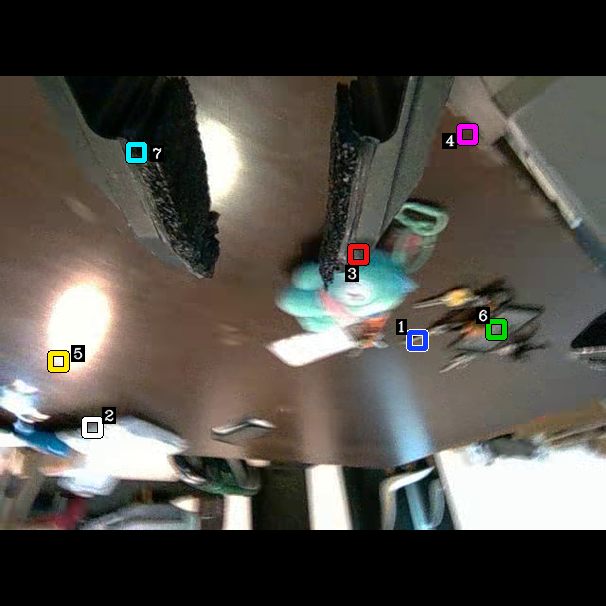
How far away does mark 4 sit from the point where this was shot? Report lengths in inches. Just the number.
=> 9.3
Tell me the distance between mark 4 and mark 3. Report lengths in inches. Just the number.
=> 7.5
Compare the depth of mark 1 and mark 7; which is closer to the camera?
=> mark 7
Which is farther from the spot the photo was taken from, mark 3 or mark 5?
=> mark 5
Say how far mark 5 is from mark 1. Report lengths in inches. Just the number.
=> 15.3
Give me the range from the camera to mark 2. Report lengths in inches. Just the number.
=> 20.3
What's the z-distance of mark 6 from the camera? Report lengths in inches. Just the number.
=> 17.3
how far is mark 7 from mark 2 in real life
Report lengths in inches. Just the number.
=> 21.6
